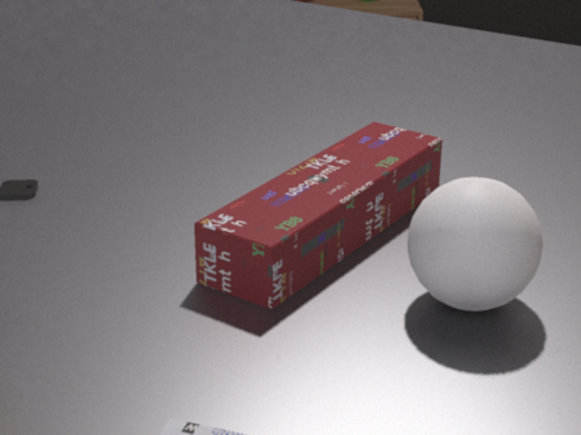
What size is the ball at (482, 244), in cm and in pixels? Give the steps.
True size ≈ 6.5 cm
Edge pixels: (408, 244), (542, 244)
Size in pixels = 542 − 408 = 134 px
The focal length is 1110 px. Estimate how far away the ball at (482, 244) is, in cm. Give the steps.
Distance = focal length × true size ÷ size in pixels = 1110 × 6.5 ÷ 134 = 53.8 cm
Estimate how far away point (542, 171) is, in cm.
72.0
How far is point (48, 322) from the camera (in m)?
0.548
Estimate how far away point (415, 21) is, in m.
1.035
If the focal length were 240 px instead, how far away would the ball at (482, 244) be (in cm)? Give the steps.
Distance = focal length × true size ÷ size in pixels = 240 × 6.5 ÷ 134 = 11.6 cm
